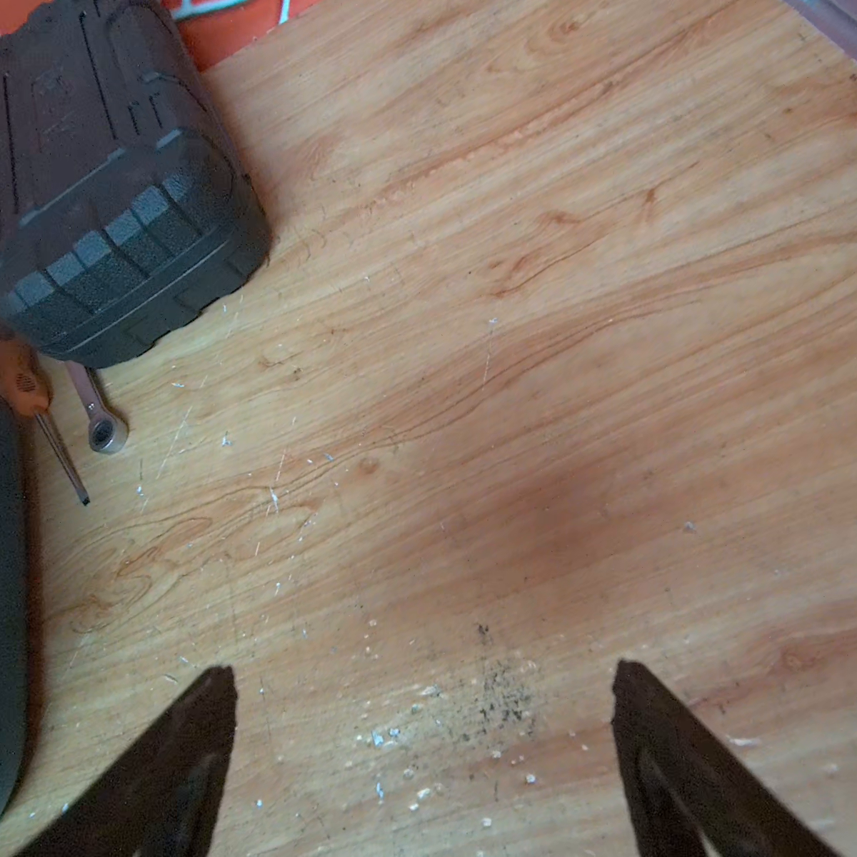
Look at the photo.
Is the statement 'the small wrench near (100, 416) is to the left of the gripper, as the camera sees it' true or false? Return JSON.

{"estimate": "true"}

Is the gripper's left side, from the camera's view, the side facing the small wrench near (100, 416)? Return JSON.

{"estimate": "yes"}

If the arm jogs its gripper a bit to the right in the camera image, does that move it away from or toward the orange-handled screwdriver near (10, 371)? Return JSON.

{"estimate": "away from"}

Moving the orange-handled screwdriver near (10, 371) which way, right or left, would make it more off-centre in the picture? Return JSON.

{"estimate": "left"}

